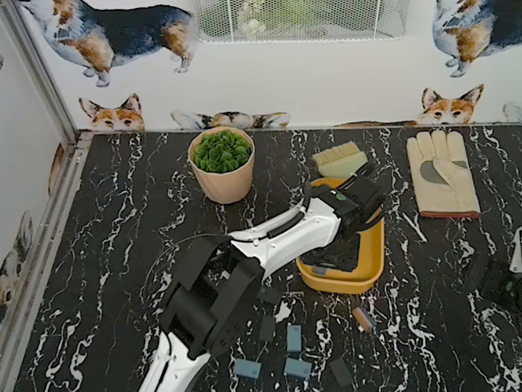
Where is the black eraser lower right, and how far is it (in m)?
(339, 370), 0.864 m
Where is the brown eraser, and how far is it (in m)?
(361, 317), 0.924 m
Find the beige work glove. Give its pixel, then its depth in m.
(440, 159), 1.160 m
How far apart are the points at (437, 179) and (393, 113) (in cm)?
22.1
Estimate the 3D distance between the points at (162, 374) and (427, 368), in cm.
48.3
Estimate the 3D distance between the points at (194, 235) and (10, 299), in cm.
38.4
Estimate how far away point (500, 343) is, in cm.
89.9
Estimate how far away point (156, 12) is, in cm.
101.4
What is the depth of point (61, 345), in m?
0.899
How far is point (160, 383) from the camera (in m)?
0.610
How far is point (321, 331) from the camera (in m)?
0.914
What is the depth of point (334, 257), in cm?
85.3
